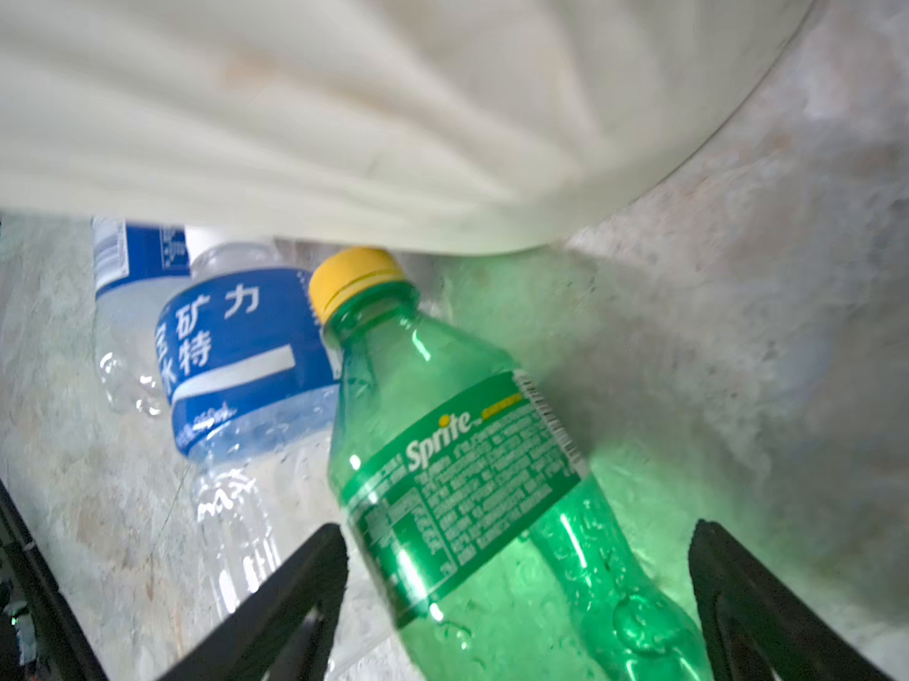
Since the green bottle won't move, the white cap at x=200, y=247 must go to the right in the image to meet it.
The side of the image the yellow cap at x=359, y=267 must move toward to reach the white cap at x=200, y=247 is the left.
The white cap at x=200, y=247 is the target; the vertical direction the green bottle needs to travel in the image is up.
